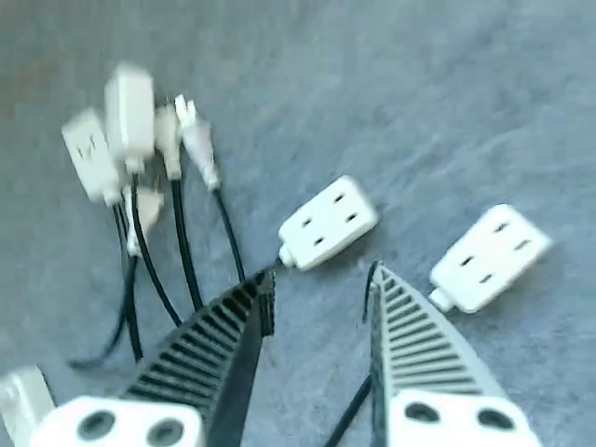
Input: The white outlet socket at (x=328, y=222) — how long is it?
Output: 6.0 cm.
Input: Camera distance of the white outlet socket at (x=328, y=222)?
Output: 22.4 cm.
Input: How wide is the white outlet socket at (x=328, y=222) where the fingers would close on it?
Output: 3.2 cm.
